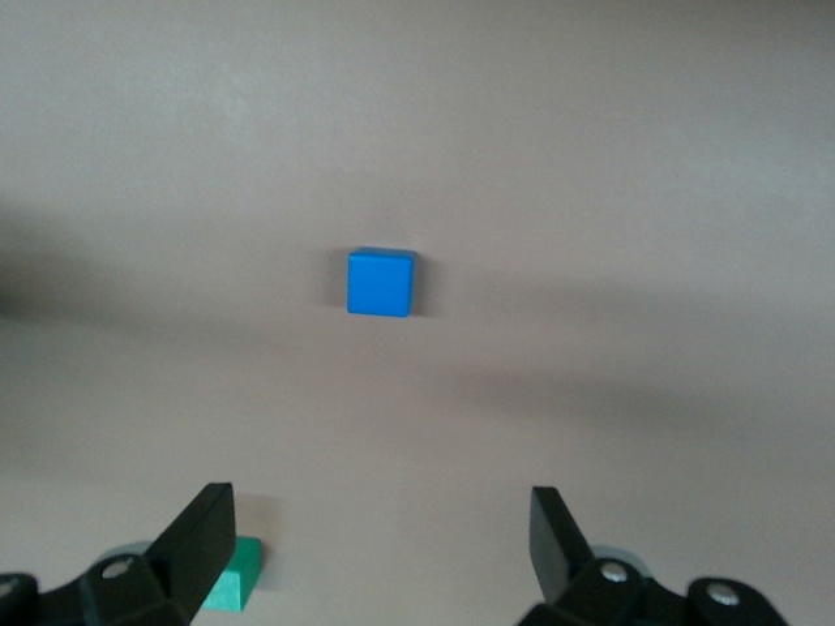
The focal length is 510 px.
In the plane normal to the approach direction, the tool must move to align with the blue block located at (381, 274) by 1.8 cm to the left and 6.4 cm up.
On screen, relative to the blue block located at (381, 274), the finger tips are lower.
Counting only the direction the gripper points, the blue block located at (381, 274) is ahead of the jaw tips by 24.8 cm.
